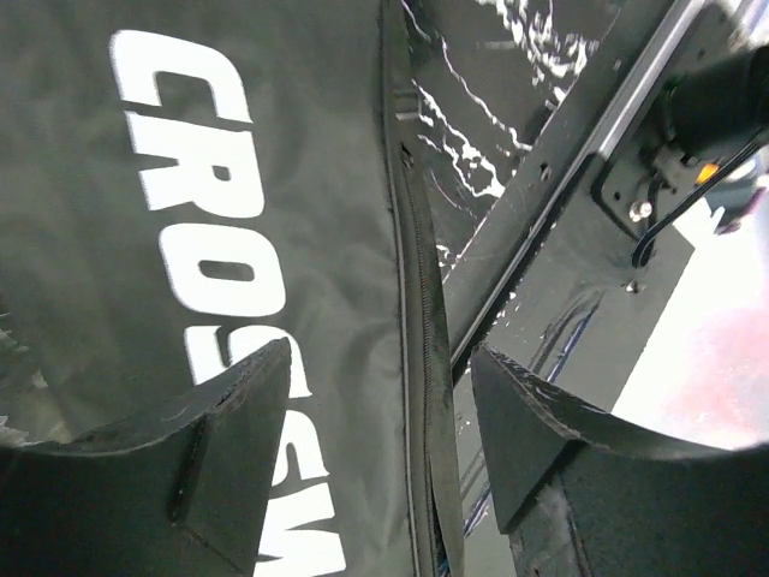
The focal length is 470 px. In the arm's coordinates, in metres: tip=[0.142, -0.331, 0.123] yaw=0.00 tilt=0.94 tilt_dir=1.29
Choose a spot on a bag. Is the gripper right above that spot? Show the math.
Bag: pixel (212, 197)
Spot straight below the gripper: (315, 334)
Error right in the picture: about -0.050 m
Error up in the picture: about 0.063 m
Picture right, in the arm's axes = (cos(yaw), sin(yaw)) = (cos(0.00), sin(0.00)) = (1.000, 0.000)
Picture up, in the arm's axes = (-sin(yaw), cos(yaw)) = (0.000, 1.000)
Move = error right * picture right + error up * picture up = -0.050 * (1.000, 0.000) + 0.063 * (0.000, 1.000) = (-0.050, 0.063) m
Target = tip + move = (0.142, -0.331) + (-0.050, 0.063) = (0.092, -0.268) m
Length of the move = sqrt((-0.050)^2 + 0.063^2) = 0.080 m
Lined up (within 0.02 m)? 0.080 >= 0.02, so no
